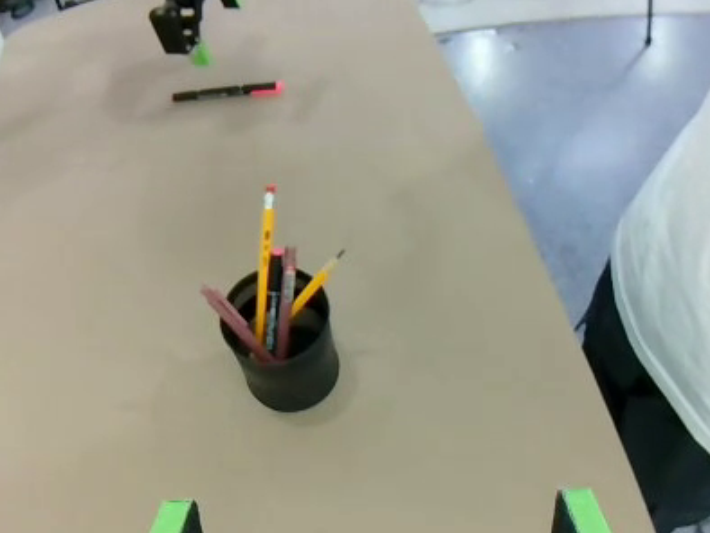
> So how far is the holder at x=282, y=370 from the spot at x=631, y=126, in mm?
1888 millimetres.
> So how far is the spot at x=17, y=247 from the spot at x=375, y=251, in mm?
392 millimetres.
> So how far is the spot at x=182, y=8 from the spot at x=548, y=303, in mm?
471 millimetres.
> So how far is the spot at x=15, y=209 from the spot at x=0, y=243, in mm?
48 millimetres.
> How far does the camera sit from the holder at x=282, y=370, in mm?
473 millimetres.
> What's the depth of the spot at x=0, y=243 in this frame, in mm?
661 millimetres.
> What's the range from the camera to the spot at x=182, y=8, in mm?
635 millimetres.
